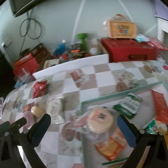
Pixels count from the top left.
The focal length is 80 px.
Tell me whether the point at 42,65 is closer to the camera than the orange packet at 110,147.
no
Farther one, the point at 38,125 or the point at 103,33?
the point at 103,33
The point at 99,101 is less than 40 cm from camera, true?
yes
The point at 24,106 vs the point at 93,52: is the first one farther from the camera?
no
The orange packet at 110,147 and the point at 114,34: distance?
about 57.3 cm
